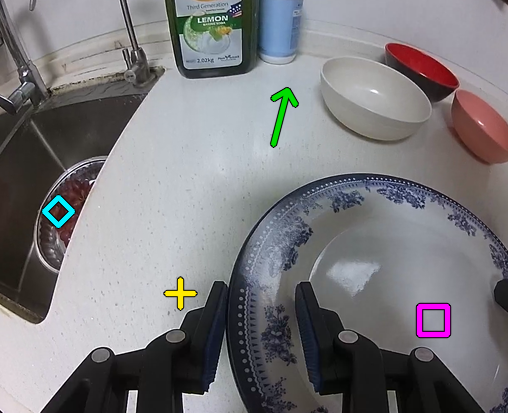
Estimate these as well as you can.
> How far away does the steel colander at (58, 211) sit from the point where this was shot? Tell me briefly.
It's about 0.389 m away.
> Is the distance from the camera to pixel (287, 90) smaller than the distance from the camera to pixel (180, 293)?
No
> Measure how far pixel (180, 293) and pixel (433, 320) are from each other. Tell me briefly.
I get 0.183 m.
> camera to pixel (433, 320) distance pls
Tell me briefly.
Approximately 0.137 m.
